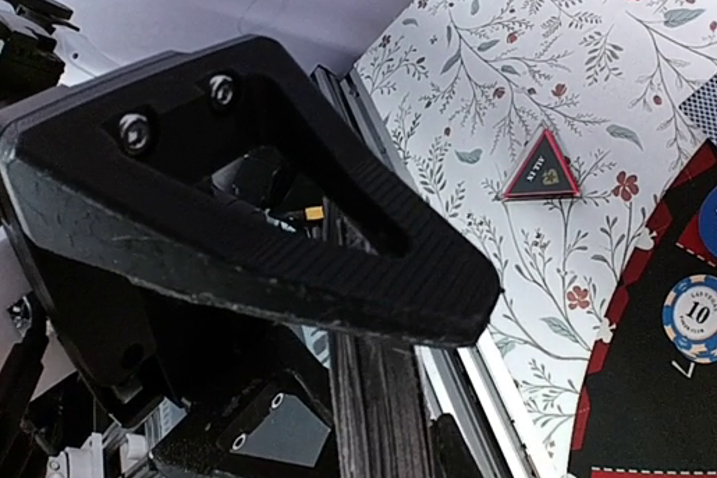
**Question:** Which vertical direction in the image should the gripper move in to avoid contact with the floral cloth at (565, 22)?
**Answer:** down

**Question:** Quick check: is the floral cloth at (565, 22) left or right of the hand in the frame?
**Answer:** right

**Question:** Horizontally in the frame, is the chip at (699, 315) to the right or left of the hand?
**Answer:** right

